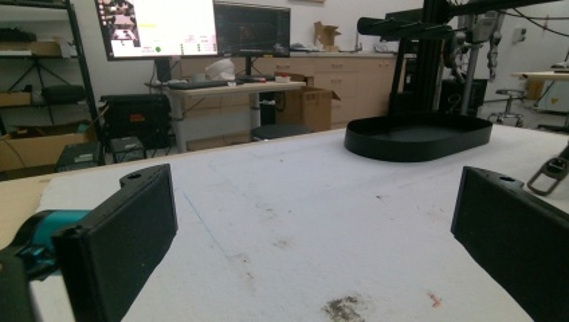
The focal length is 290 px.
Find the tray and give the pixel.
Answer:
[415, 137]

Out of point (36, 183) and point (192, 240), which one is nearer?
point (192, 240)

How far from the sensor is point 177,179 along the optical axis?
1.219ft

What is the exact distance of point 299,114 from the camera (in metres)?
2.110

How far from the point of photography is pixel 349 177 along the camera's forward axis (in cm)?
37.4

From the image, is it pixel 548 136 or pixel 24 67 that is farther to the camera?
pixel 24 67

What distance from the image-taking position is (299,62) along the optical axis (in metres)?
2.491

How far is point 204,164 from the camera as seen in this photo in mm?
431

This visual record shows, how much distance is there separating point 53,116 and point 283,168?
2.461 meters

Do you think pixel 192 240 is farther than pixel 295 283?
Yes

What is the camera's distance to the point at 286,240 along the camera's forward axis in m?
0.240

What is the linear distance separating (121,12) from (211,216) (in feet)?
5.363

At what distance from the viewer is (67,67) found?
2.152 metres

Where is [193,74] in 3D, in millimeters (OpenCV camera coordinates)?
(-598, -573, 1916)

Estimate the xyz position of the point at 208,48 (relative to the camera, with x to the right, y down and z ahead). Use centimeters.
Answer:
(-45.7, -67.6, 174.8)

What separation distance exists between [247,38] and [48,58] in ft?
4.724

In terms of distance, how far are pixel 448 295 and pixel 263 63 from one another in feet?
7.683

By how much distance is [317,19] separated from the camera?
106.60 inches
